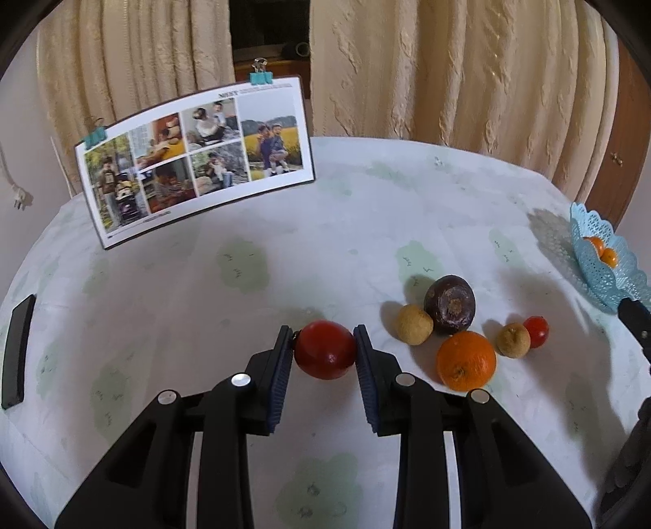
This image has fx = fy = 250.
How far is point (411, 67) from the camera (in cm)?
38.5
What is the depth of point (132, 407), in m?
0.117
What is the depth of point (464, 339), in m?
0.127
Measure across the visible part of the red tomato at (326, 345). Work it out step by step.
Physical size ≈ 2.7 cm
Edges: (318, 378), (332, 321)
Size in pixels = sqrt((332 - 318)^2 + (378 - 321)^2) = 59 px
